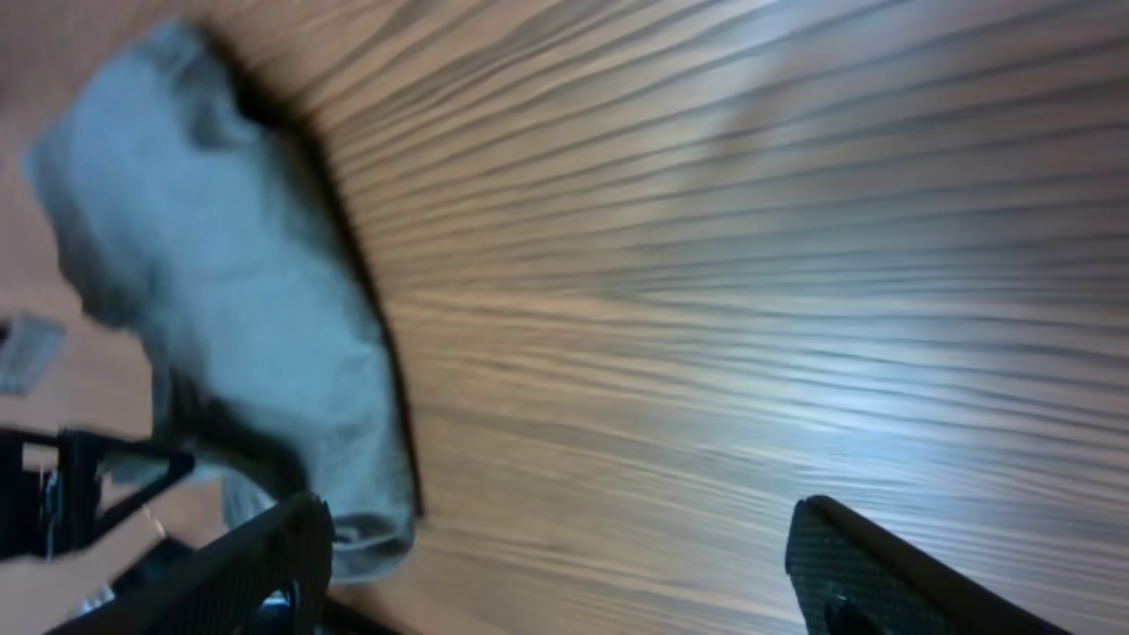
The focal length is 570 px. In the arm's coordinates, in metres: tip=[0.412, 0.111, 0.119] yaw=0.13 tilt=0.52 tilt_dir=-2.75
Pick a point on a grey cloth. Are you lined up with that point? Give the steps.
Grey cloth: at (201, 256)
Spot straight below the gripper: (748, 243)
Offset right in the picture: about -0.295 m
Offset up in the picture: about -0.065 m
Picture right, in the arm's axes = (cos(yaw), sin(yaw)) = (cos(0.13), sin(0.13)) = (0.992, 0.130)
Picture up, in the arm's axes = (-sin(yaw), cos(yaw)) = (-0.130, 0.992)
Move = offset right * picture right + offset up * picture up = -0.295 * (0.992, 0.130) + (-0.065) * (-0.130, 0.992) = (-0.284, -0.103) m
New position = tip + move = (0.412, 0.111) + (-0.284, -0.103) = (0.128, 0.008) m
Distance to move = sqrt((-0.284)^2 + (-0.103)^2) = 0.302 m
Lined up (within 0.02 m)? 0.302 >= 0.02, so no
